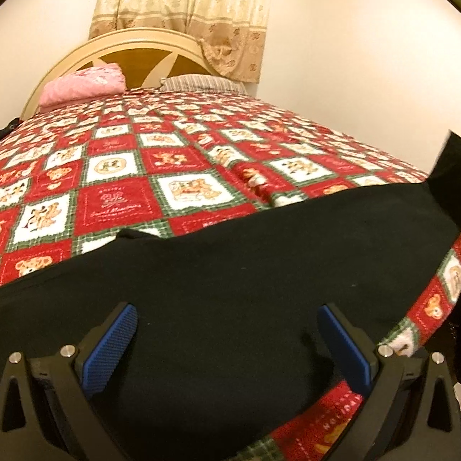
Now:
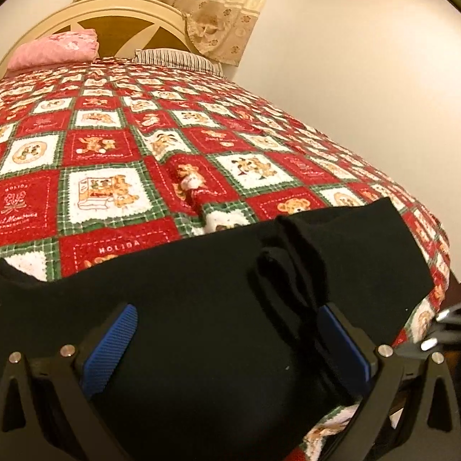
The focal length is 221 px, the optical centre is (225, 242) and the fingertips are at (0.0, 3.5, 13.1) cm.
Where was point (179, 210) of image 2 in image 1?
[255, 198]
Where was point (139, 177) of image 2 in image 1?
[216, 180]
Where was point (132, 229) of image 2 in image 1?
[223, 211]
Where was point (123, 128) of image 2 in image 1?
[186, 145]
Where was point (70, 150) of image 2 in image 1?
[150, 163]
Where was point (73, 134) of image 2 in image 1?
[145, 151]
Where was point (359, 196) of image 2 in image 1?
[385, 180]
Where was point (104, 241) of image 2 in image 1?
[205, 219]
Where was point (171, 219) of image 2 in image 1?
[251, 204]
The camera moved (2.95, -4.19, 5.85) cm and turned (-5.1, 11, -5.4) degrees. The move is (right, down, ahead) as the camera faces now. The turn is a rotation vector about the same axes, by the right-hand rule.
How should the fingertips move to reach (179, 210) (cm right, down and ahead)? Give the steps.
Same point in image 1: (255, 198)
Lens distortion: small
With the camera's turn undone = (255, 198) rotated by (5.1, -11, 5.4) degrees = (218, 179)
Shift in x = 218 - 179 = 39 px
Pixels from centre = 218 - 225 = -7 px
Depth = (focal length * move right - pixels from centre * move ahead) / shift = (221 * 2.95 - (-7) * 5.85) / 39 = (651.95 - (-40.95)) / 39 = 692.9 / 39 = 17.8 cm
Right of the camera: about -3.8 cm
Down from the camera: about -2.7 cm
From the fingertips = (right, down, depth) - fingertips = (-3.8, -2.7, 17.8) - (0.0, 3.5, 13.1) = (-3.8, -6.2, 4.7) cm
Between the fingers? no
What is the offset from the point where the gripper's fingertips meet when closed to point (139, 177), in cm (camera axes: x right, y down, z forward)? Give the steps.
Same point in image 1: (216, 180)
Lens distortion: too large to triangulate
Depth: about 19.4 cm
Right of the camera: about -8.3 cm
Down from the camera: about -6.2 cm
From the fingertips = (right, down, depth) - fingertips = (-8.3, -6.2, 19.4) - (0.0, 3.5, 13.1) = (-8.3, -9.7, 6.3) cm
Between the fingers? no
